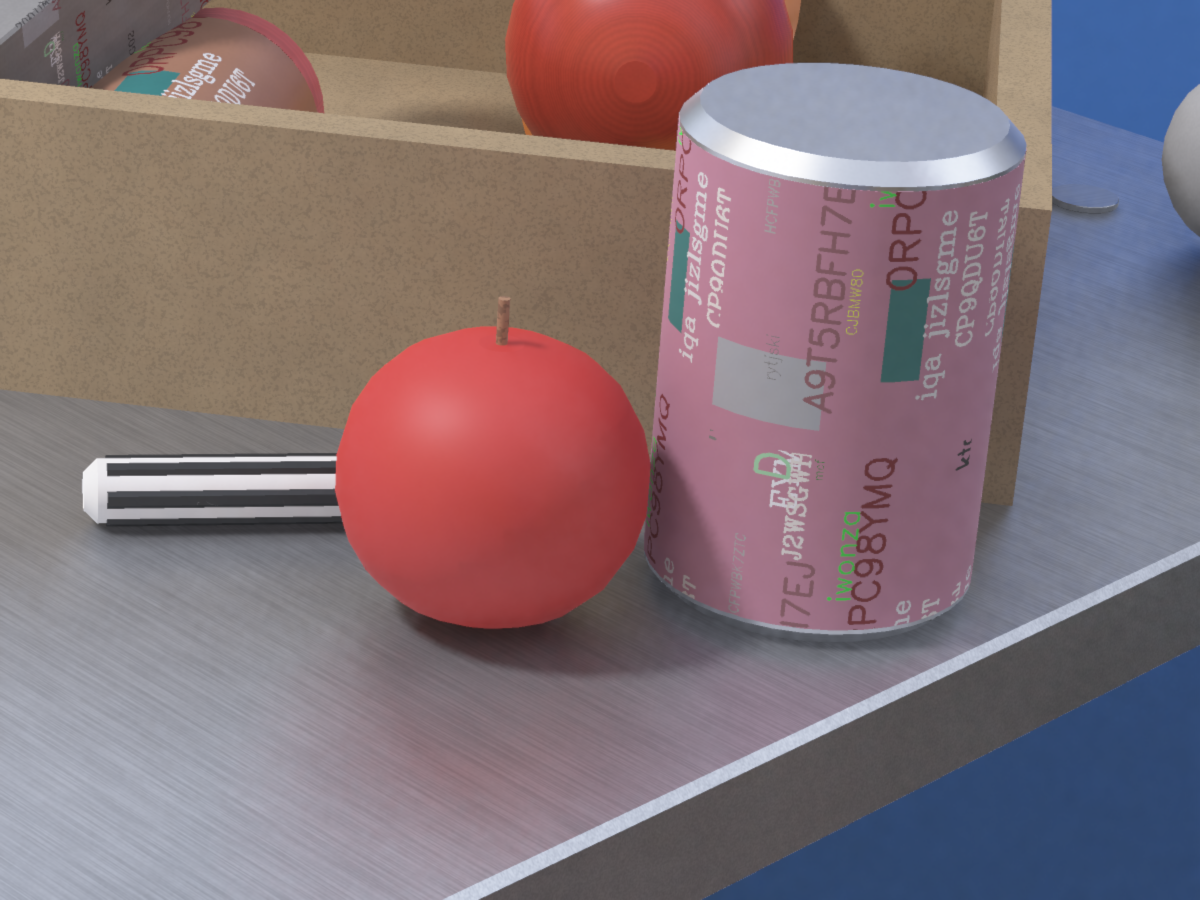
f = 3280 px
the spot at pixel (163, 311) → the can at (830, 347) length (cm): 19
the can at (830, 347) observed depth (cm): 68
range the spot at pixel (23, 146) to the spot at pixel (975, 762) (cm): 90
the spot at pixel (975, 762) range from camera (cm): 158
the spot at pixel (1126, 896) observed depth (cm): 154
